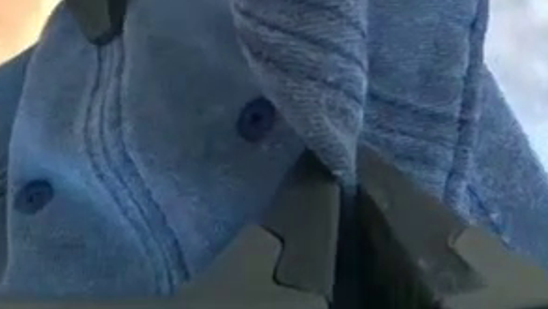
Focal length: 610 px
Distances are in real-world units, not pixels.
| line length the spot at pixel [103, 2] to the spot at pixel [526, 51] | 98.6 in |
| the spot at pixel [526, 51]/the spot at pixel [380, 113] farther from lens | The spot at pixel [526, 51] |
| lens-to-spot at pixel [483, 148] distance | 4.8 in |
